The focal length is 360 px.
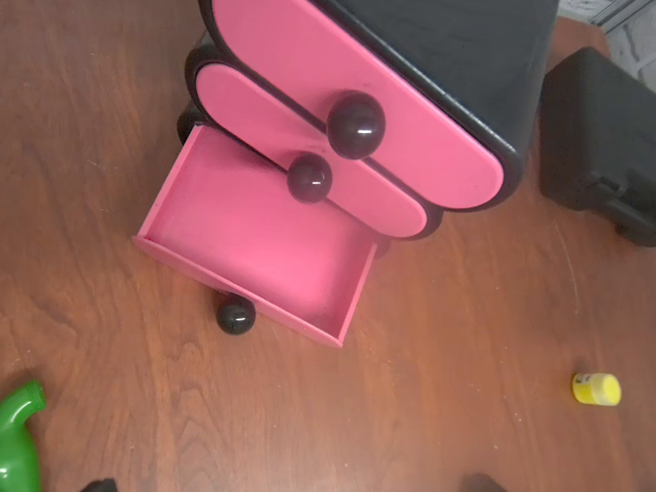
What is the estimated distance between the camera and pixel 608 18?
73.7 centimetres

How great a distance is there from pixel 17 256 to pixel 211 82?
0.177 m

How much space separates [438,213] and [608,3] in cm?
71.8

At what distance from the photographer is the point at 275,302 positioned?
0.305 metres

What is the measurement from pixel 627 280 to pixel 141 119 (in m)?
0.642

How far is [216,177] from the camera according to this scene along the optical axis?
30.6 centimetres

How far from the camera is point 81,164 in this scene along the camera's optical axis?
0.268 m

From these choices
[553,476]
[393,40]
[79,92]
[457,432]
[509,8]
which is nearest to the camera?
[393,40]

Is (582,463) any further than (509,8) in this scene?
Yes

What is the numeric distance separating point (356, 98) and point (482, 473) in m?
0.366

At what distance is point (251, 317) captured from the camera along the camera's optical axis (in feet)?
0.881

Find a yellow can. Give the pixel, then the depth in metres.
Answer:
(597, 388), 0.437 metres

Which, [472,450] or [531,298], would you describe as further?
[531,298]

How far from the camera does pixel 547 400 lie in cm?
43.3

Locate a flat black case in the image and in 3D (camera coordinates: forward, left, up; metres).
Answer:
(616,145), at (0.499, -0.353, 0.113)

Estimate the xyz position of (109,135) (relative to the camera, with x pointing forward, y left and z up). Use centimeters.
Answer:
(28.3, 17.6, 8.2)

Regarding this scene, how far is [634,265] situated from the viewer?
22.36 inches

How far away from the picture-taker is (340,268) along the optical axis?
33.1 cm

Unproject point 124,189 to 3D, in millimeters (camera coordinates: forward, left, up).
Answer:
(278, 162, 41)
